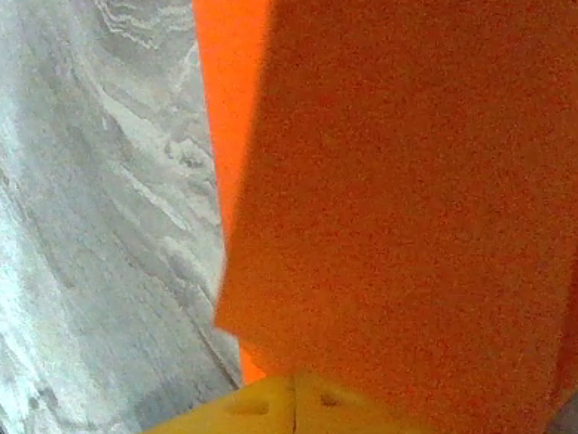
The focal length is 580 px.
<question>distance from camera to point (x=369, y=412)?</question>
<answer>78 mm</answer>
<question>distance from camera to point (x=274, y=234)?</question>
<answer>84 mm</answer>
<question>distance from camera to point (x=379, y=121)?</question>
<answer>63 mm</answer>
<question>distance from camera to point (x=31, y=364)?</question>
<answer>272 mm</answer>
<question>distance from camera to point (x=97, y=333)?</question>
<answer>178 mm</answer>
